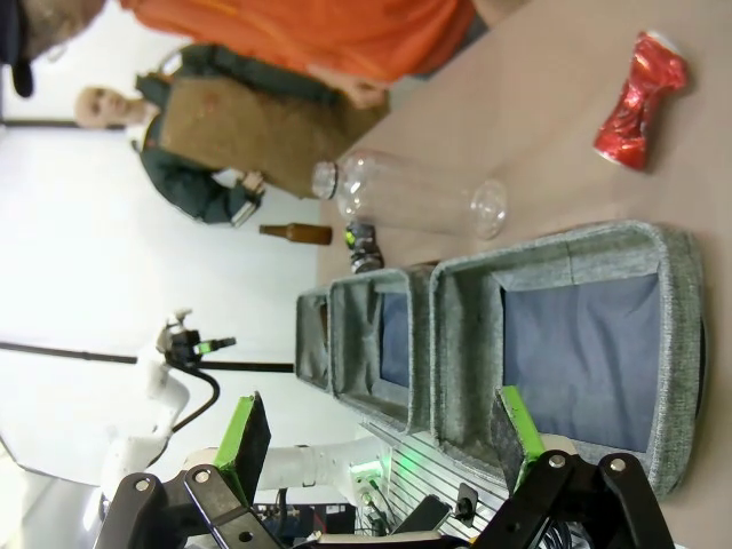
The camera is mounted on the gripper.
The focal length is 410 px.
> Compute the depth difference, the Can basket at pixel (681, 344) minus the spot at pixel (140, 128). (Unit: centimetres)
-100.7 centimetres
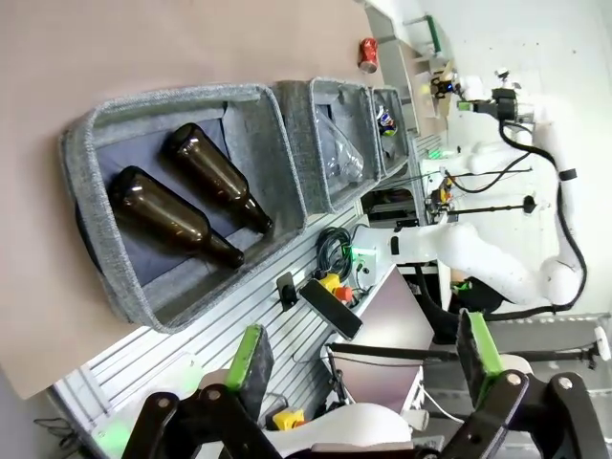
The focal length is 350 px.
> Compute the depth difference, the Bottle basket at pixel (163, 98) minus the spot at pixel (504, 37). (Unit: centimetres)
-236.8 centimetres
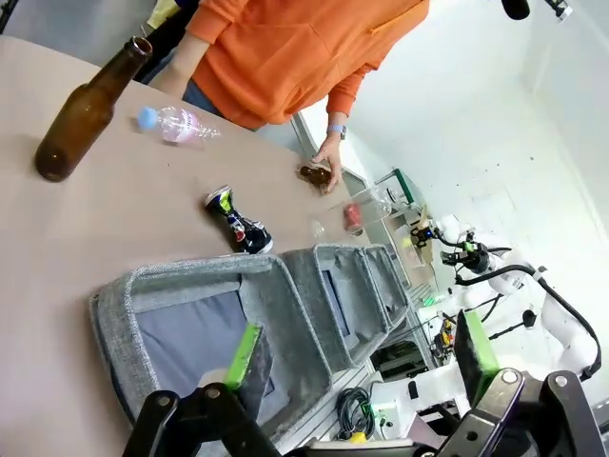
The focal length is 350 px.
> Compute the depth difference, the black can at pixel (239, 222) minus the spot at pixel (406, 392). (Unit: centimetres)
-39.4 centimetres
